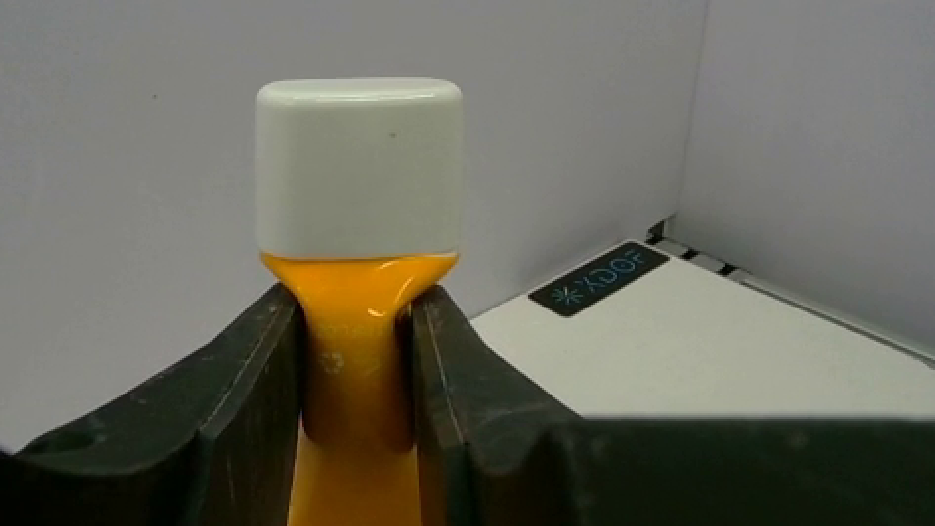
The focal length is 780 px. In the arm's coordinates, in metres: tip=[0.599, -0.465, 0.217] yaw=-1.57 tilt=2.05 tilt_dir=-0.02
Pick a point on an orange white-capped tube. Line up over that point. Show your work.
Orange white-capped tube: at (358, 206)
Where the gripper would land: (356, 300)
Offset right in the picture ≈ 0.001 m
Offset up in the picture ≈ -0.008 m, after correcting for the viewing angle (in raw pixels, the point is above the landing spot)
Picture right, in the arm's axes = (cos(yaw), sin(yaw)) = (cos(-1.57), sin(-1.57)) = (0.001, -1.000)
Picture up, in the arm's axes = (-sin(yaw), cos(yaw)) = (1.000, 0.001)
Move = offset right × picture right + offset up × picture up = 0.001 × (0.001, -1.000) + (-0.008) × (1.000, 0.001) = (-0.008, -0.001) m
New position = tip + move = (0.599, -0.465) + (-0.008, -0.001) = (0.591, -0.466) m
Distance to move = √((-0.008)² + (-0.001)²) = 0.008 m
Lined up to begin with (within 0.02 m)? 0.008 < 0.02, so yes
